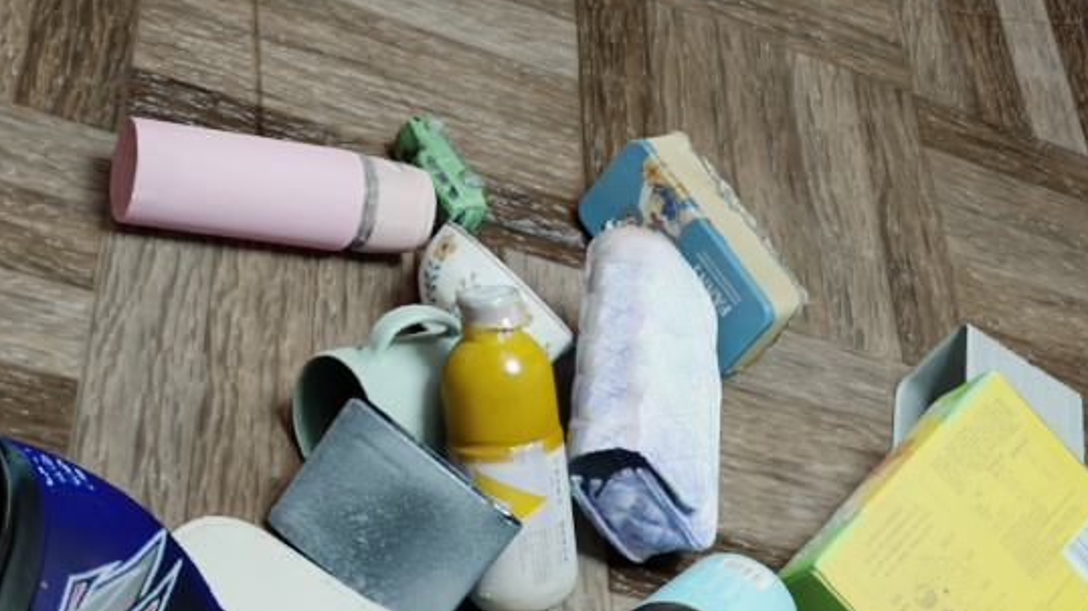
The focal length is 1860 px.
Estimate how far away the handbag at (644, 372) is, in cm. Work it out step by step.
Edge pixels: (644, 226), (644, 562)
Physical size across the view: about 21.3 cm
Size in pixels = 562 - 226 = 336 px
Depth = focal length * physical size / size in pixels = 1860 * 21.3 / 336 = 117.9 cm
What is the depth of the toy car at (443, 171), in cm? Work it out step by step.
Edge pixels: (404, 122), (482, 223)
Physical size across the view: about 8.7 cm
Size in pixels = sqrt((482 - 404)^2 + (223 - 122)^2) = 128 px
Depth = focal length * physical size / size in pixels = 1860 * 8.7 / 128 = 126.4 cm
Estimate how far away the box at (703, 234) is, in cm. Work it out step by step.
Edge pixels: (612, 159), (780, 334)
Physical size across the view: about 17.1 cm
Size in pixels = sqrt((780 - 612)^2 + (334 - 159)^2) = 243 px
Depth = focal length * physical size / size in pixels = 1860 * 17.1 / 243 = 130.9 cm
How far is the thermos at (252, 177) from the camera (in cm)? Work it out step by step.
Edge pixels: (110, 168), (436, 211)
Physical size across the view: about 21.0 cm
Size in pixels = sqrt((436 - 110)^2 + (211 - 168)^2) = 329 px
Depth = focal length * physical size / size in pixels = 1860 * 21.0 / 329 = 118.7 cm
